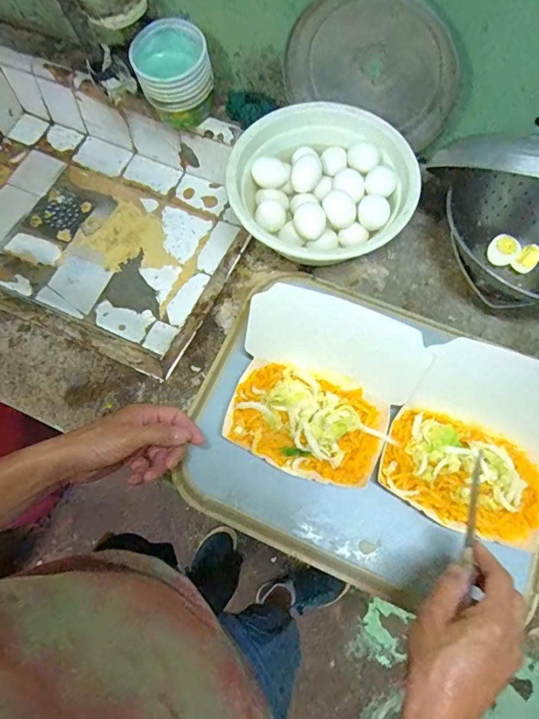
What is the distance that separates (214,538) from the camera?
3.953ft

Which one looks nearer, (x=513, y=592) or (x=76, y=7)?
(x=513, y=592)

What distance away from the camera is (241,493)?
51.3 cm

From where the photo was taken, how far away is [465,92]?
555 mm

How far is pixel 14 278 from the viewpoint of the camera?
74.3cm

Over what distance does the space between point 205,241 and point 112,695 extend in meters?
0.665

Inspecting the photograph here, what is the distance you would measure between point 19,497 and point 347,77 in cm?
66.6

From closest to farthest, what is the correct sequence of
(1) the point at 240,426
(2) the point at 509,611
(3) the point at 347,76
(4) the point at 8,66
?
(2) the point at 509,611 → (1) the point at 240,426 → (3) the point at 347,76 → (4) the point at 8,66

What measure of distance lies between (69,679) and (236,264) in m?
0.511

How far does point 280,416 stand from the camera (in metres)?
0.491

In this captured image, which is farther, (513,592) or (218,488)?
(218,488)

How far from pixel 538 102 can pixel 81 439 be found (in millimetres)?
676

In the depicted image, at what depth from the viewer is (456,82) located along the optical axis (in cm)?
55.0

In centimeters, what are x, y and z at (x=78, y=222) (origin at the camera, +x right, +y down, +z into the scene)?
(-35.3, -25.4, 78.5)

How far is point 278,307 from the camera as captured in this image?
1.549 feet

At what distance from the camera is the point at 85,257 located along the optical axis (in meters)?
0.753

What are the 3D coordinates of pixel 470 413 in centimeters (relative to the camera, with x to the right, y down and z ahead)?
(23.1, 6.2, 48.7)

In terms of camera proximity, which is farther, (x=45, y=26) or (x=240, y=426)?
(x=45, y=26)

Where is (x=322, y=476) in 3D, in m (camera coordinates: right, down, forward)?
(0.061, 0.135, 0.488)

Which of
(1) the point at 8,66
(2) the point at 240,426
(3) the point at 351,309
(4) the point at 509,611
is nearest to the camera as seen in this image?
(4) the point at 509,611

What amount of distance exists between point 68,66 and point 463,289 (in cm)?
78.5

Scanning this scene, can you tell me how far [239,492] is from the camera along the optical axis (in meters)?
0.513

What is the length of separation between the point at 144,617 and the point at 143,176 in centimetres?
74.8
